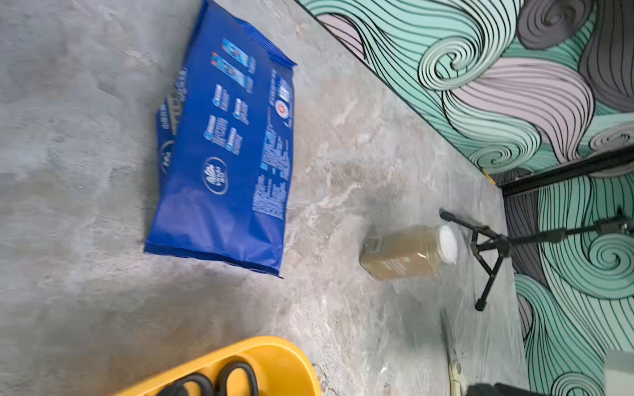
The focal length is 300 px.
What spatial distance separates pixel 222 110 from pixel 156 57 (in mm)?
78

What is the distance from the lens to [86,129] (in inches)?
8.78

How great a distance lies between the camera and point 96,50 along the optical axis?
24.4cm

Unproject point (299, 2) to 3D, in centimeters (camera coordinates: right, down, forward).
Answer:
(-2.3, -25.7, 45.7)

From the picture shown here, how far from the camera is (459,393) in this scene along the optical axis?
424 millimetres

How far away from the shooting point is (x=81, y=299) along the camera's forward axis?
19.2cm

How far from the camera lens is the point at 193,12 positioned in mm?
311

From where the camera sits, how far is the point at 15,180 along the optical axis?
0.627 ft

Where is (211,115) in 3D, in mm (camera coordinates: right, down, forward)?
(-82, -59, 246)

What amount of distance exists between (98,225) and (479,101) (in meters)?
0.657

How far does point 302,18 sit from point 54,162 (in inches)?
13.12

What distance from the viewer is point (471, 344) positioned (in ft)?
1.657

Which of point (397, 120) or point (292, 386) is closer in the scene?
point (292, 386)

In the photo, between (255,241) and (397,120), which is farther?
(397,120)

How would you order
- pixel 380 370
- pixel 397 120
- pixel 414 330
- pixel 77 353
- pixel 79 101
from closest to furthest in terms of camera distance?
pixel 77 353, pixel 79 101, pixel 380 370, pixel 414 330, pixel 397 120

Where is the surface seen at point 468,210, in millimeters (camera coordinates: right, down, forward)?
(328, 28, 638)

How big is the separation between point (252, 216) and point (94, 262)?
0.112 metres

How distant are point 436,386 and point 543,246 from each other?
56.6 centimetres

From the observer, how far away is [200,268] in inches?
9.64

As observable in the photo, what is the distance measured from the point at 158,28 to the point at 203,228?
174 millimetres

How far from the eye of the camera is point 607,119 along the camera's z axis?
2.058 ft

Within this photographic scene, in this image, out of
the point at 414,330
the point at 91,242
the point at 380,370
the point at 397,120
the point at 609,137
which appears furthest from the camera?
the point at 609,137

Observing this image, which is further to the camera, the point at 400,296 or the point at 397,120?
the point at 397,120
